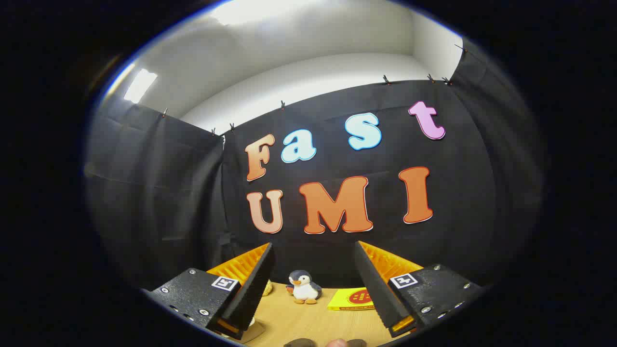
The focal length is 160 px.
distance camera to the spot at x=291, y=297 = 569mm
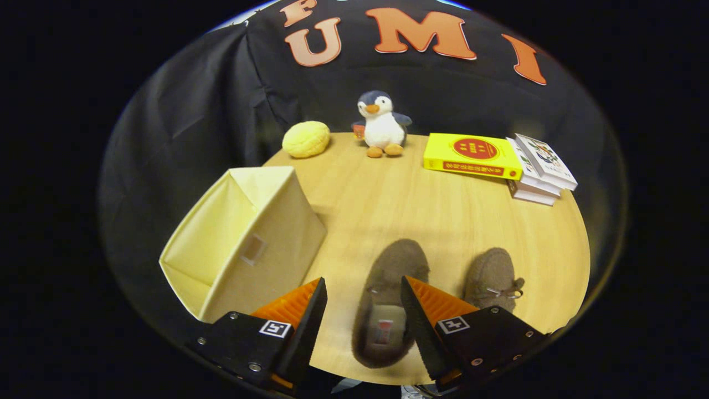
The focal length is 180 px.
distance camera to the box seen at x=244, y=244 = 160mm
